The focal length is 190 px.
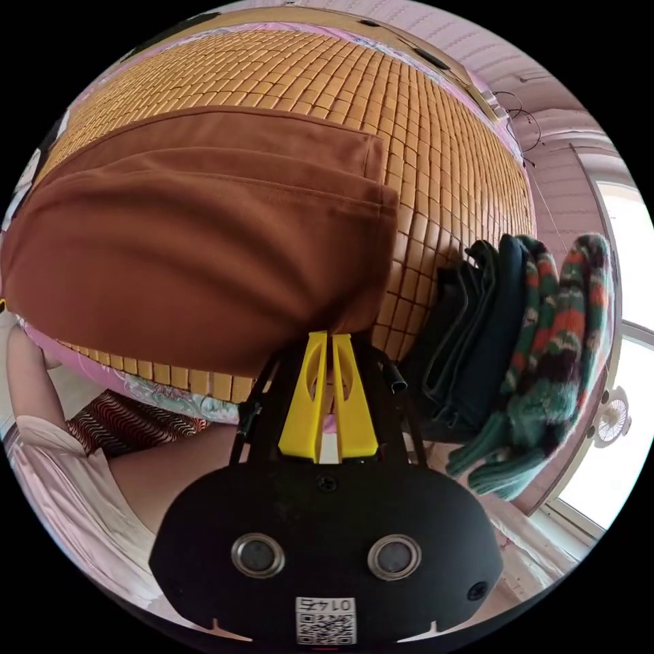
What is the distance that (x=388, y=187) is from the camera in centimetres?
14.1

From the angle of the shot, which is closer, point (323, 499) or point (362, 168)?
point (323, 499)

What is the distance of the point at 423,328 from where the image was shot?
18.7cm

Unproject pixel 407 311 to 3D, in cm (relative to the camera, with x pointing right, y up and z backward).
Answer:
(8.0, 2.1, -18.0)

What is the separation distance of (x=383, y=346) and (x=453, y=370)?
7.0cm

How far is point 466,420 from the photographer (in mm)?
118

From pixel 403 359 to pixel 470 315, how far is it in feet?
0.26

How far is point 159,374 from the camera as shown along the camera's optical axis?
12.8 cm

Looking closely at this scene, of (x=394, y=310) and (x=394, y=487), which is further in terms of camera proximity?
(x=394, y=310)

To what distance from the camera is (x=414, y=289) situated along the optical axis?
0.584 ft

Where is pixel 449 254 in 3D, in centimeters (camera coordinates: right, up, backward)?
(14.2, 9.0, -18.3)

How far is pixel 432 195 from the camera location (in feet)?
0.55

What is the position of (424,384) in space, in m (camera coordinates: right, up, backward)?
(0.083, -0.045, -0.147)

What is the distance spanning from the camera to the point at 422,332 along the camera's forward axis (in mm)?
183

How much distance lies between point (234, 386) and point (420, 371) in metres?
0.17

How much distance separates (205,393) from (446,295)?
0.791 ft

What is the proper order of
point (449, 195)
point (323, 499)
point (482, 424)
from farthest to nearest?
point (449, 195) → point (482, 424) → point (323, 499)

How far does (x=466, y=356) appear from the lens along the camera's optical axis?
0.12 m

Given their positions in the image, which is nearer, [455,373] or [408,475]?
[408,475]

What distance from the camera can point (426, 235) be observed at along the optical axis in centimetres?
17.2

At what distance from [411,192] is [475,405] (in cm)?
20.9

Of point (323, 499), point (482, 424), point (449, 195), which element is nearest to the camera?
point (323, 499)

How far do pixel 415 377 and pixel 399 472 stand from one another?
0.438 feet
